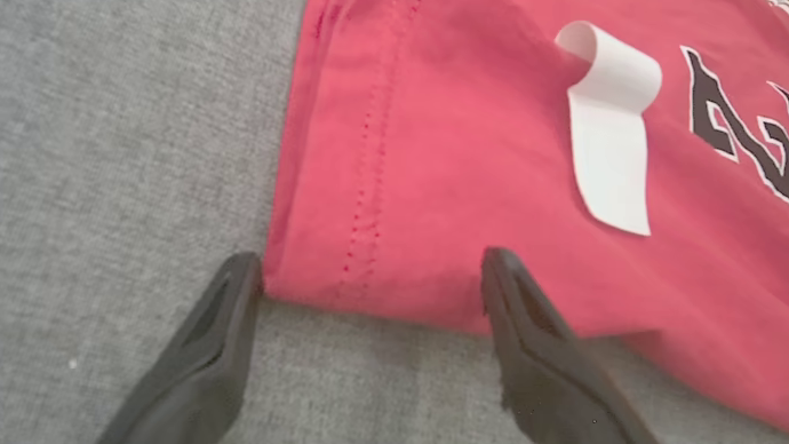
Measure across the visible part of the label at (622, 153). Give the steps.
Actual size ≈ 5.4 cm
Edge pixels: (604, 31), (634, 233)
Size in the image = √((634 - 604)² + (233 - 31)²) = 204 px
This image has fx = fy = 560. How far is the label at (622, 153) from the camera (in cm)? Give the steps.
Depth = focal length × actual size / size in the image = 560 × 5.4 / 204 = 14.8 cm
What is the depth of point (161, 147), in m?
0.102
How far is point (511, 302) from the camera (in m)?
0.091
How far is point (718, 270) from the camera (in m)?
0.157
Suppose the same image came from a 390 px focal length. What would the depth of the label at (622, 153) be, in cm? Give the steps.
Depth = focal length × actual size / size in the image = 390 × 5.4 / 204 = 10.3 cm
